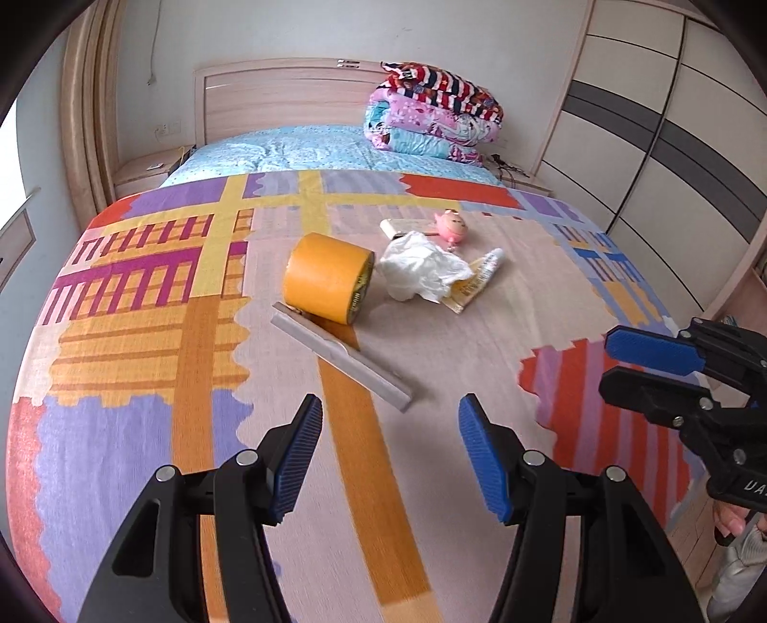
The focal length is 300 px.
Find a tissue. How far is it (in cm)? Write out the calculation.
Pixel: (413, 267)
Endpoints: (384, 250), (449, 292)
Size in pixels = √((449 − 384)² + (292 − 250)²) = 77 px
Real size ≈ 5.2 cm
Distance from the camera = focal length × real size / size in pixels = 300 × 5.2 / 77 = 20.3 cm
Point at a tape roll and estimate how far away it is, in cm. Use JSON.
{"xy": [326, 280], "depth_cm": 15.2}
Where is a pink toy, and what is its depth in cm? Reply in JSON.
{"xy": [451, 228], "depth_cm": 25.1}
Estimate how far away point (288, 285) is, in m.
0.157
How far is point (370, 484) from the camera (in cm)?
12.8
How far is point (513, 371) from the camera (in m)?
0.188
